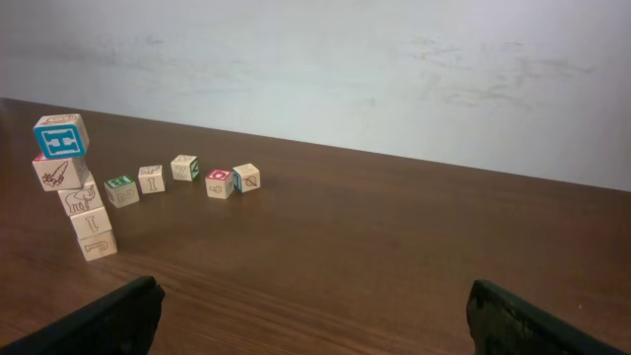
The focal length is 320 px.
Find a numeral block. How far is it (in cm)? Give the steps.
Pixel: (121, 188)
Endpoints: (117, 178), (126, 205)
Size in pixels = sqrt((126 - 117)**2 + (205 - 178)**2) = 28 px
True size ~ 3.9 cm
Distance = focal length * true size / size in pixels = 320 * 3.9 / 28 = 44.6 cm
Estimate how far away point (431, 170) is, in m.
0.577
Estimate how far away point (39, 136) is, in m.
0.272
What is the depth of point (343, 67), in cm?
57.5
